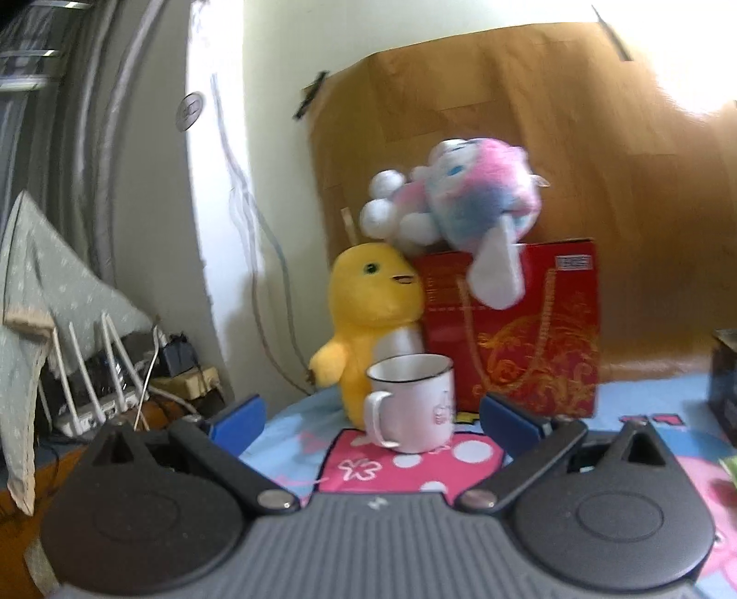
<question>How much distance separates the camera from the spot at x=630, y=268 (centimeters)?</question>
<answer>37.3 cm.</answer>
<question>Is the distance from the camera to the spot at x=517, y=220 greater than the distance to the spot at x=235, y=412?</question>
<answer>Yes.</answer>
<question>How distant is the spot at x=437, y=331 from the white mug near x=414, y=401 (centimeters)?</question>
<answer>11.5 cm.</answer>
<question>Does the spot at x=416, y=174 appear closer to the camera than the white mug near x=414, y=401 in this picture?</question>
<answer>No.</answer>
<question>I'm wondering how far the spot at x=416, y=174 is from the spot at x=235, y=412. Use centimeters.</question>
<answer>38.3 cm.</answer>
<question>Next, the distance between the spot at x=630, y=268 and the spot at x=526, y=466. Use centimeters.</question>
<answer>44.9 cm.</answer>
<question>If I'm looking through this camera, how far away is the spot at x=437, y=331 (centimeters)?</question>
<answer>40.7 cm.</answer>
